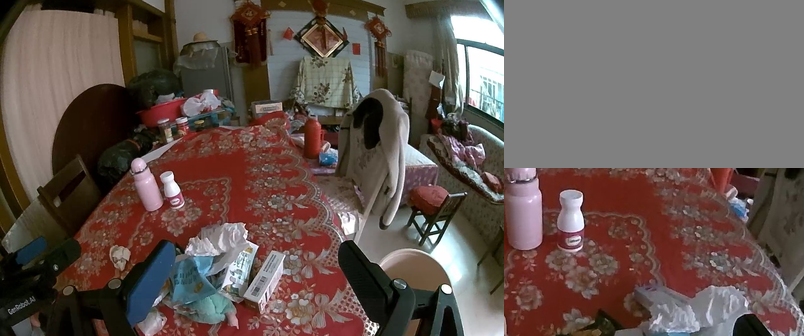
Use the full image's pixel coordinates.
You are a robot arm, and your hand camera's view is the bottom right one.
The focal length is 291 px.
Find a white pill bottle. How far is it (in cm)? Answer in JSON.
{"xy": [572, 221], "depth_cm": 50.1}
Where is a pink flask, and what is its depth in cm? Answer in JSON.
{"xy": [522, 208], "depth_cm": 47.4}
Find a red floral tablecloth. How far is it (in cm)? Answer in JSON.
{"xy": [616, 194], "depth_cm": 76.2}
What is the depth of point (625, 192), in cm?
78.1
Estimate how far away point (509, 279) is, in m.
0.45
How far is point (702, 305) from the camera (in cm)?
33.7
